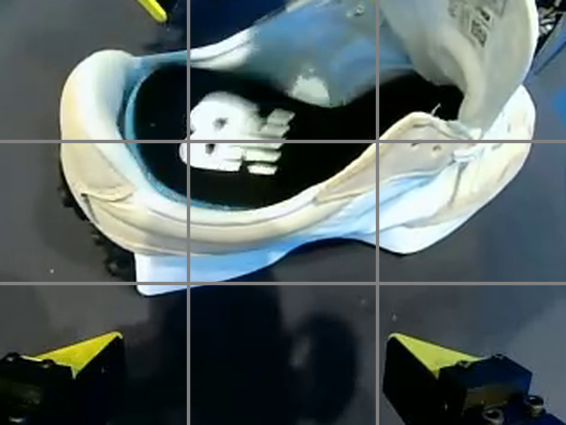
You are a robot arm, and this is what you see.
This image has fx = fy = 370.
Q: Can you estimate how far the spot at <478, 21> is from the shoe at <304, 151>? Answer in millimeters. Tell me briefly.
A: Straight line: 92 mm.
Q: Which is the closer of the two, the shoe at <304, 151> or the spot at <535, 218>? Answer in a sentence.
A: That would be the shoe at <304, 151>.
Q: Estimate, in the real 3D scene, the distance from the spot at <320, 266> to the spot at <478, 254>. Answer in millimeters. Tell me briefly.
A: Around 117 mm.
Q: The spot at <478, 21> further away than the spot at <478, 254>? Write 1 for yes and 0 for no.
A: 0
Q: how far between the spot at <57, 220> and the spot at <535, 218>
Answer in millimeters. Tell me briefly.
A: Roughly 347 mm in a straight line.
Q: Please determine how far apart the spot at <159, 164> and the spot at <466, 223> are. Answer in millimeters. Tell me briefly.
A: ~206 mm
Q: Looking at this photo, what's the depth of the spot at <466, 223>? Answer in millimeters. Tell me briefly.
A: Close to 233 mm.
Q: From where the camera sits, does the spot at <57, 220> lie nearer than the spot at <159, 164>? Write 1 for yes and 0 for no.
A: 0
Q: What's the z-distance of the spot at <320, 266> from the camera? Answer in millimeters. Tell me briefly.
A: 208 mm, roughly.
